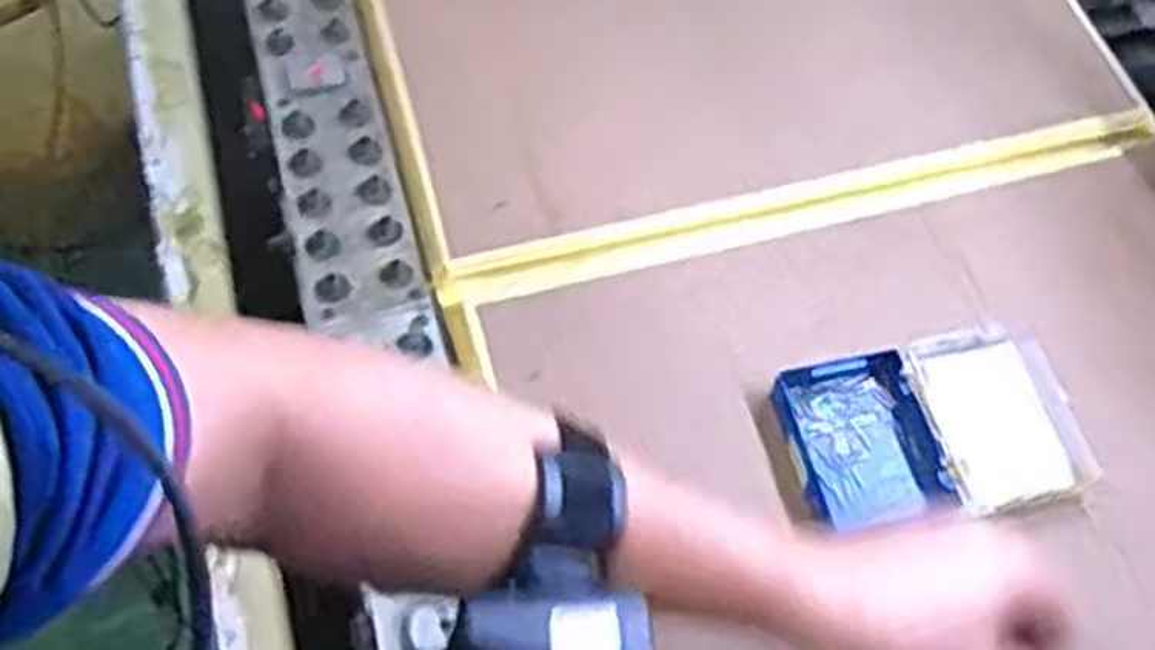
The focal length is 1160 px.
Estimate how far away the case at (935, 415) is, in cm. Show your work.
Edge pixels: (791, 467), (1069, 402)
True span ≈ 16.9 cm
Span in pixels = √((1069 - 791)² + (467 - 402)²) = 285 px
Distance = focal length × true span / span in pixels = 1160 × 16.9 / 285 = 68.8 cm
